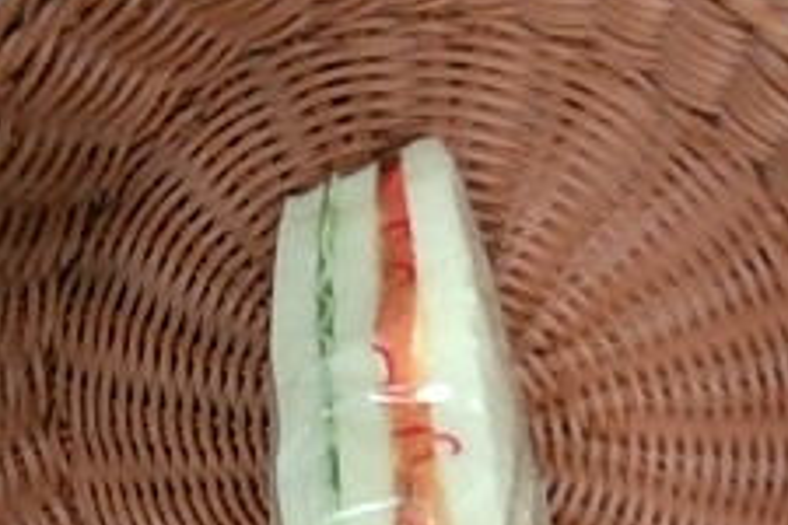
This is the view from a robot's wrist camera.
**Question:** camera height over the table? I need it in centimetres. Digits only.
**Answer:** 36.8

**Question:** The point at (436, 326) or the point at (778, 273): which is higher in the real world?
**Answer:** point at (436, 326)

